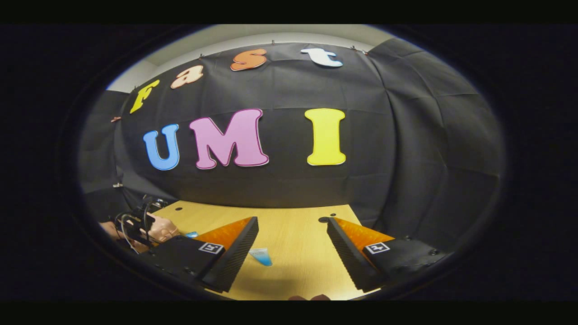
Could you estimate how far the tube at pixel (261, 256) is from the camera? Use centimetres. The depth is 28.3 centimetres.
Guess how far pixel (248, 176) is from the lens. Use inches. Close to 24.1 inches.
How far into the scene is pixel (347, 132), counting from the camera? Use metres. Approximately 0.524 metres.
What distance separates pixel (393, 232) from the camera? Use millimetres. 521 millimetres.
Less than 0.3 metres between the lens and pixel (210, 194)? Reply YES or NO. NO
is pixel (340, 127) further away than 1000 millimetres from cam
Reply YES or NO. NO
